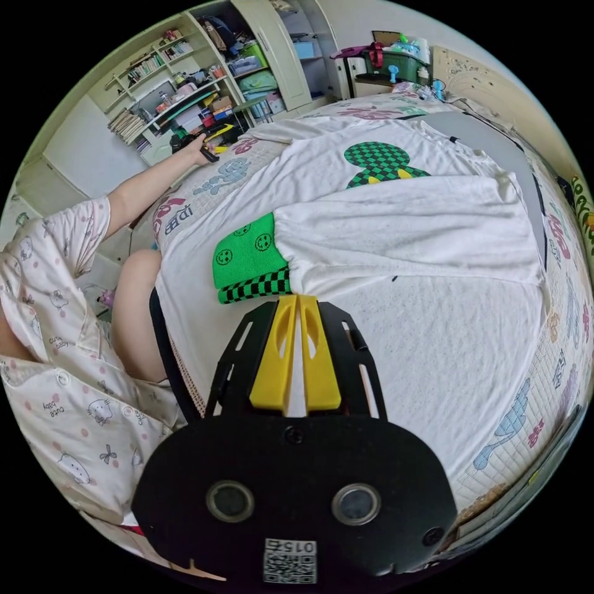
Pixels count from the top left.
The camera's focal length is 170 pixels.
Find the distance between the spot at pixel 178,226 and the spot at pixel 346,383. Report lengths in centimetres. Leave out the unit. -> 53.4
What distance separates the spot at pixel 312,215 from the camera in centimetres? Leave out the unit. -> 25.0
What's the distance from my viewpoint to the spot at pixel 346,383 in centimetres? Leave out the unit. -> 6.4
distance from camera to the spot at pixel 178,226 in centimetres? Leave out the unit. -> 39.6
I want to know how far the spot at pixel 380,193 is from the camera. Report lengths in centimetres. Leave out the unit. -> 24.1
Where along the depth axis is the spot at pixel 419,336, counting from the camera in centimetres? Leave out the unit. -> 16.8
